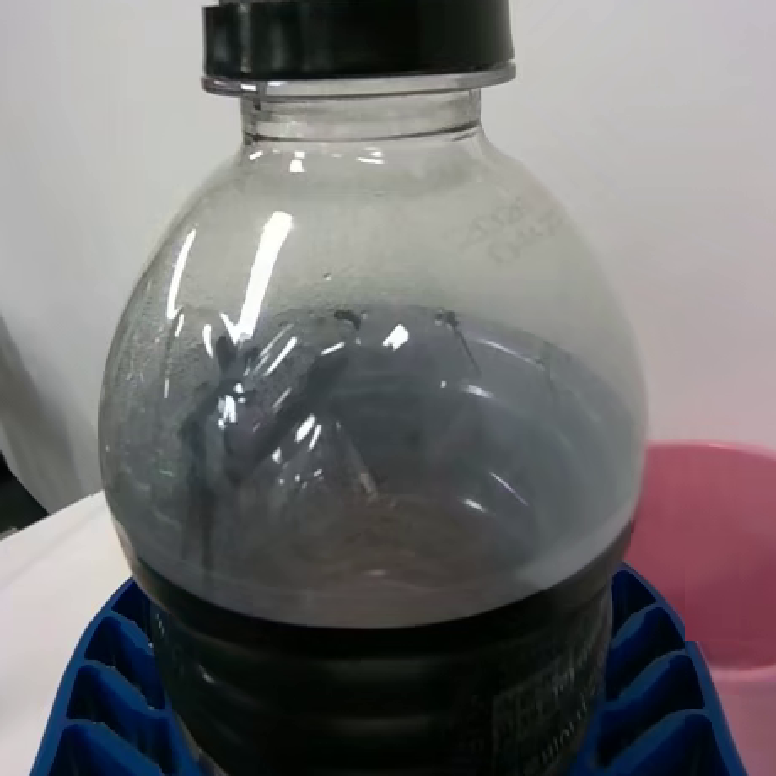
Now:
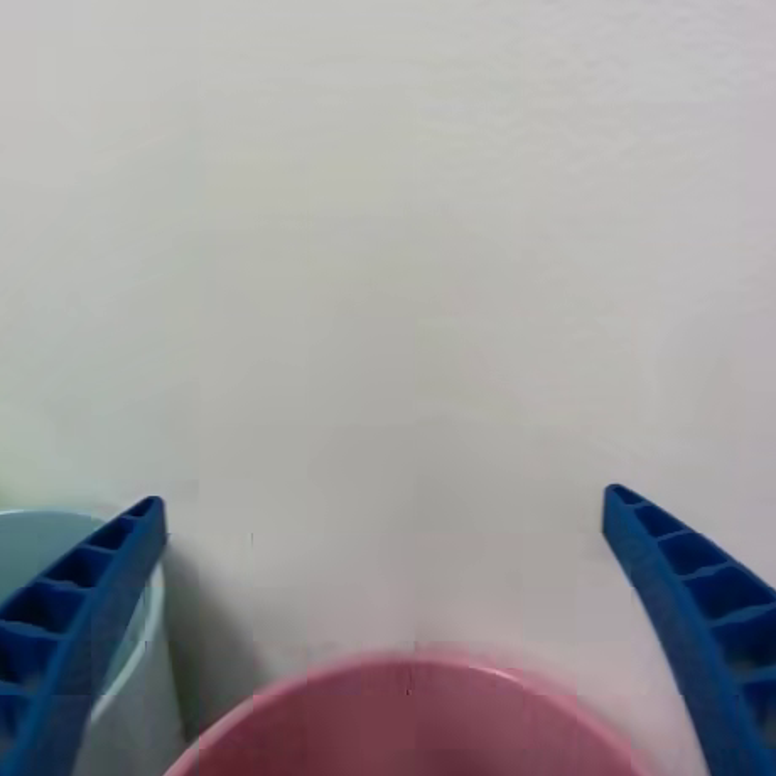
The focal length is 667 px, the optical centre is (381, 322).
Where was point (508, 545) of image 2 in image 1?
[747, 366]
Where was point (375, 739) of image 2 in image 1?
[661, 502]
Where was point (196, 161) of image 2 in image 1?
[526, 150]
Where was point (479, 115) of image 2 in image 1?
[699, 92]
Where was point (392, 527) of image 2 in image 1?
[665, 367]
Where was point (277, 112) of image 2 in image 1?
[576, 112]
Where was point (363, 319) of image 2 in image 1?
[637, 229]
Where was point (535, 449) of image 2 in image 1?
[757, 294]
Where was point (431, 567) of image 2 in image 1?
[694, 392]
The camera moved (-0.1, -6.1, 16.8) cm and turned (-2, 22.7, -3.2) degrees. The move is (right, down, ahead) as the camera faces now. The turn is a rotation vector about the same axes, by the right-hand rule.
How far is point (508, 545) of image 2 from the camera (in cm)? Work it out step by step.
Same point in image 1: (747, 366)
Lens distortion: small
Corrected for the turn = (747, 366) rotated by (2, -22.7, 3.2) degrees = (450, 350)
Parallax in y = 350 - 545 = -195 px
Pixels from centre = 350 - 322 = 28 px
Depth = (focal length × move down - pixels from centre × move ahead) / parallax = (667 × (-6.1) - 28 × 16.8) / (-195) = (-4068.7 - 470.4) / (-195) = -4539.1 / (-195) = 23.3 cm
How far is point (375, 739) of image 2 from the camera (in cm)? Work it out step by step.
Same point in image 1: (661, 502)
Lens distortion: small
Corrected for the turn = (661, 502) rotated by (2, -22.7, 3.2) degrees = (372, 471)
Parallax in y = 471 - 739 = -268 px
Pixels from centre = 471 - 322 = 149 px
Depth = (focal length × move down - pixels from centre × move ahead) / parallax = (667 × (-6.1) - 149 × 16.8) / (-268) = (-4068.7 - 2503.2) / (-268) = -6571.9 / (-268) = 24.5 cm
